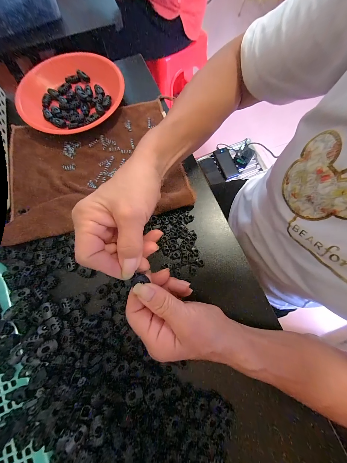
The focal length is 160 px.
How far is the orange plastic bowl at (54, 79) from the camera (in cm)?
31.6
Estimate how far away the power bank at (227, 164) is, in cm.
78.6
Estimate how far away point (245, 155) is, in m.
0.762
